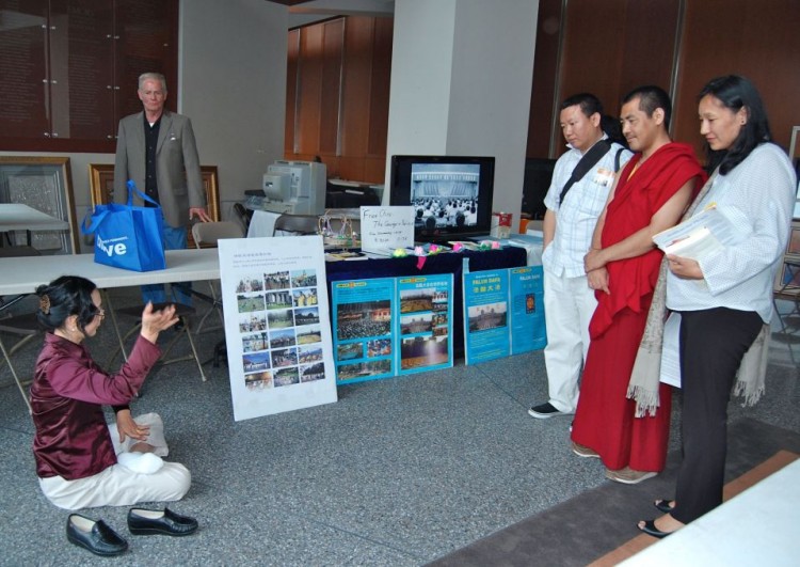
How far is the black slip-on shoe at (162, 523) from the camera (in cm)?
226.4
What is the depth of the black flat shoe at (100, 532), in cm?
216.6
